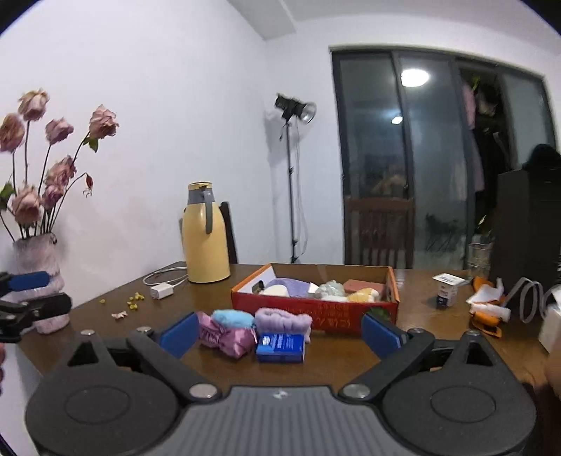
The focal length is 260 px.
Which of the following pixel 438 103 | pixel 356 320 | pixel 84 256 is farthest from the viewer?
pixel 438 103

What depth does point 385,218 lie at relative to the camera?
148.8 centimetres

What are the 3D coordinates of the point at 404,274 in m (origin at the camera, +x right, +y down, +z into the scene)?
(0.388, 0.066, 0.761)

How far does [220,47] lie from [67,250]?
1496mm

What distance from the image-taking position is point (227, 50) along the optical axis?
4.385ft

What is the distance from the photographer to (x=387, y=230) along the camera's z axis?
151.9cm

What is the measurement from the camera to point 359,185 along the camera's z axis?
2122mm

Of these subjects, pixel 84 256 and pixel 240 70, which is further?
pixel 240 70

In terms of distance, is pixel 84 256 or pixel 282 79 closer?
pixel 84 256

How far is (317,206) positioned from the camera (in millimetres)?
2135

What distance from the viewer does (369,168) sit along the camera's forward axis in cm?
206.2

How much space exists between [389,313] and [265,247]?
5.669 ft

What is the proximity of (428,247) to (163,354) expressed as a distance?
2.437m

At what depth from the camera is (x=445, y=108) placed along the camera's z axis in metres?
1.690

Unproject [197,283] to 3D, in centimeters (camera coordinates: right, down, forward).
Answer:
(-26.6, 9.6, 79.6)

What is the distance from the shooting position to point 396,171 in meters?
1.994

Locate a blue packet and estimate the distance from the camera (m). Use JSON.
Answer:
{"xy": [280, 347], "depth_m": 0.396}

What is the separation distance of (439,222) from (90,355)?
7.980 ft
